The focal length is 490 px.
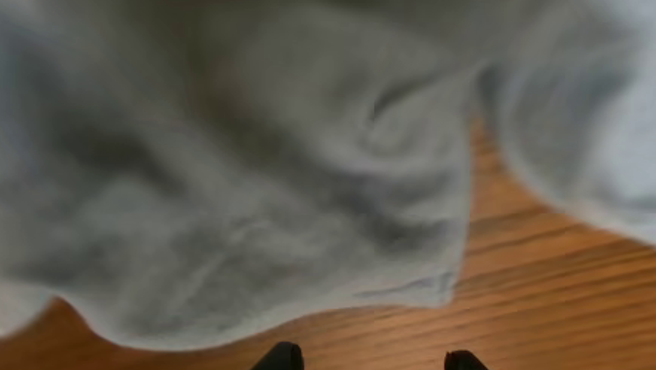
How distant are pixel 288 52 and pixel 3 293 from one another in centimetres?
11.3

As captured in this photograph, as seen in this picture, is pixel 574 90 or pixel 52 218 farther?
pixel 52 218

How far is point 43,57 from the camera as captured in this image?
10.9cm

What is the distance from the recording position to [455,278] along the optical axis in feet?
0.475

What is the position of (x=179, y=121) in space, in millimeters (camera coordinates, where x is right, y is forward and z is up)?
(-34, 117, 15)

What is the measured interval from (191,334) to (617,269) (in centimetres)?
13.7

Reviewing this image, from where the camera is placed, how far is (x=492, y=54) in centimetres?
10.6

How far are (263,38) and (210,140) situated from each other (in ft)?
0.094

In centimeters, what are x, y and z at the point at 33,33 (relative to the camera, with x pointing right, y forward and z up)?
(-6.0, 10.7, 3.1)

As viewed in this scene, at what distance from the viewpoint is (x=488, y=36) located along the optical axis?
0.341 ft

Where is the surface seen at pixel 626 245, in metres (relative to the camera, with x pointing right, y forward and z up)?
(0.090, 0.136, -0.018)

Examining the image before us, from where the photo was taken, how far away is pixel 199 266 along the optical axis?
0.143 m

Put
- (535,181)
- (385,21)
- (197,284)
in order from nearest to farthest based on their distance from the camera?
(385,21) → (535,181) → (197,284)

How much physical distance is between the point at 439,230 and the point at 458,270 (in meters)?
0.017

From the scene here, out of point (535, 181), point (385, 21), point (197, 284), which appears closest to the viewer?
point (385, 21)

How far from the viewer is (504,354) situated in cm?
16.5

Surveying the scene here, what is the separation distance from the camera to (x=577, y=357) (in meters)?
0.166

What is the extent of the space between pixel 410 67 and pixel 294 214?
50mm

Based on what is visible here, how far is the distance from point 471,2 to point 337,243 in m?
0.072

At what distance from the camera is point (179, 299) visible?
0.493ft

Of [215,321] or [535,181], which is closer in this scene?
[535,181]

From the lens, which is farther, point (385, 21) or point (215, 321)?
point (215, 321)

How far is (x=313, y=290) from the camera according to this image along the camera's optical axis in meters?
0.148
